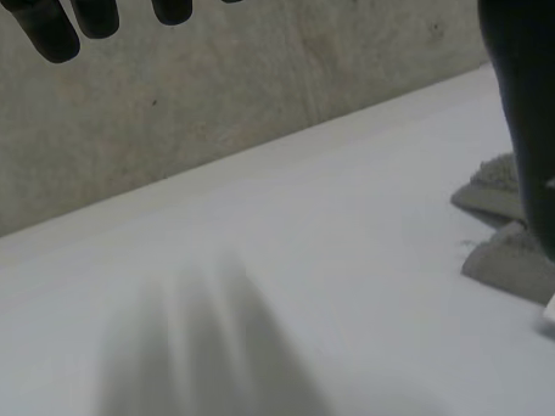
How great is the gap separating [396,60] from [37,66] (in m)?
0.493

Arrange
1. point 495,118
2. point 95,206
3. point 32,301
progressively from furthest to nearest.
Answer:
1. point 95,206
2. point 495,118
3. point 32,301

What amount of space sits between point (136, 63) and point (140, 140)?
10.1cm

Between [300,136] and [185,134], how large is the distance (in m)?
0.156

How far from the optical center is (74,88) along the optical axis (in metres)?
0.588

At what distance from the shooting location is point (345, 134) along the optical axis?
0.587 metres

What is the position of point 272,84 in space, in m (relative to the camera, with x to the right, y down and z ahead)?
(-0.008, -0.172, 0.656)

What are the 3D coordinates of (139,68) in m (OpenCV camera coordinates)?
(-0.180, -0.182, 0.603)

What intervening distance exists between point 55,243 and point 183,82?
26.4cm

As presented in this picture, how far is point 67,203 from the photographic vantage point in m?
0.624

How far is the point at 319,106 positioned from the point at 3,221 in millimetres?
459

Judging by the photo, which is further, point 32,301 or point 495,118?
point 495,118

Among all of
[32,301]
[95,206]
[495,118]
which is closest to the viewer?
[32,301]

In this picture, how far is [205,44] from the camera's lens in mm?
617

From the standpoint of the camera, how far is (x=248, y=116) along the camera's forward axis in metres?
0.659

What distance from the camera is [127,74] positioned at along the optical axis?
0.601 metres

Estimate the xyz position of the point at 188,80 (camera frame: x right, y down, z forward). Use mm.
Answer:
(-120, -170, 624)

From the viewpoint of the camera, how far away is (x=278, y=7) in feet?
2.068

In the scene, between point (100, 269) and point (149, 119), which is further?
point (149, 119)

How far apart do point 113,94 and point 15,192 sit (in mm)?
183

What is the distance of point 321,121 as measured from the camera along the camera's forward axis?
2.259 feet

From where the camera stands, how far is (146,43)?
59.6 cm

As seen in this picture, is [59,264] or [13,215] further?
[13,215]
